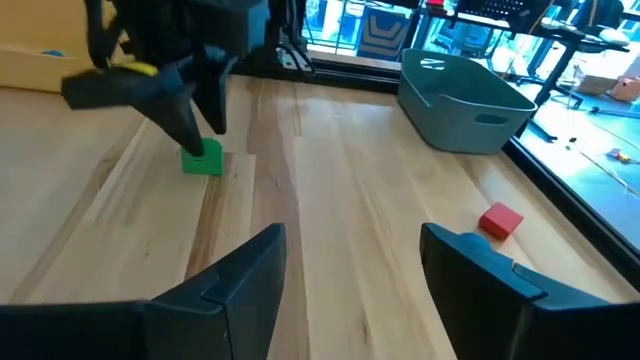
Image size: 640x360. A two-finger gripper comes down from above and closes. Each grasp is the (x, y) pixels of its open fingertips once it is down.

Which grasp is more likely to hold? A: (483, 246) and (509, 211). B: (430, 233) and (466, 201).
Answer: A

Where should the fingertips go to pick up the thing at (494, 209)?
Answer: [[464, 207], [529, 249]]

